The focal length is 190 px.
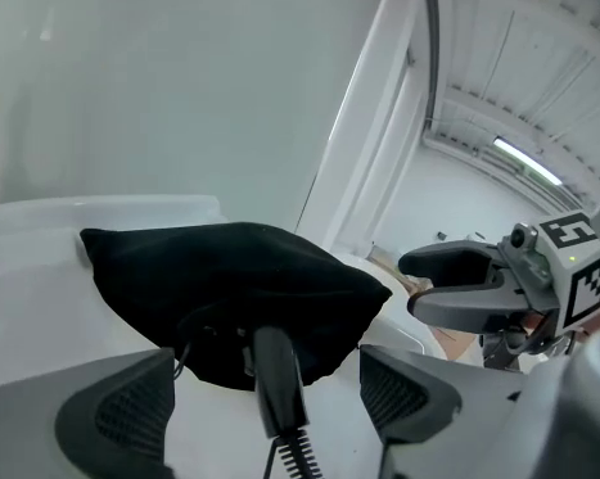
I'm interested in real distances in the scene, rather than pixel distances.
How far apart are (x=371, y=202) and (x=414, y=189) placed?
1877 millimetres

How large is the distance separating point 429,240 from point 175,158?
3880 mm

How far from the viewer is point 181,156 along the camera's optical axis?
408 millimetres

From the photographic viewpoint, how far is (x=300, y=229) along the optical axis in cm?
121.8

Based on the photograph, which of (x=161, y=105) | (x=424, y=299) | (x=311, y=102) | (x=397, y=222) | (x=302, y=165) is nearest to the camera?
(x=424, y=299)

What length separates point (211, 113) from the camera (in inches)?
16.71

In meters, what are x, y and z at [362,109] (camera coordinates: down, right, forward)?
(-0.704, 0.356, 0.957)

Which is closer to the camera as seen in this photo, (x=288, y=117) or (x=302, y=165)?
(x=288, y=117)

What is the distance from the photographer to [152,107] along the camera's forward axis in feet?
0.97

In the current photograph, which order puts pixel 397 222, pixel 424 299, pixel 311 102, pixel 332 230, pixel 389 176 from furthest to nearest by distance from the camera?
pixel 397 222 > pixel 389 176 > pixel 332 230 > pixel 311 102 > pixel 424 299

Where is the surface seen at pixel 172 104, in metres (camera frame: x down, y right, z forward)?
(-0.309, -0.268, 0.330)

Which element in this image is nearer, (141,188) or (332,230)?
(141,188)

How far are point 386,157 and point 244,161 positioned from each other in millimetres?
1622

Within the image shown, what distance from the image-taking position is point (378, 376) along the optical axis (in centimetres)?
8.7

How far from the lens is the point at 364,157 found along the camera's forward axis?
3.519 ft

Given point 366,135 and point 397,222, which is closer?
point 366,135

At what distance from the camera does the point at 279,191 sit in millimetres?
864

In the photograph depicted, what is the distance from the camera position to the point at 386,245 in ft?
11.39

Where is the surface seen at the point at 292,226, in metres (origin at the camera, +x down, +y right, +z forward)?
(-0.076, -0.044, 1.136)

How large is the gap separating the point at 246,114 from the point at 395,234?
3440 mm

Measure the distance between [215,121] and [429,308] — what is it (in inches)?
22.69

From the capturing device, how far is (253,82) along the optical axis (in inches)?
19.05

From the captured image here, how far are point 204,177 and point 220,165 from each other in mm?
63
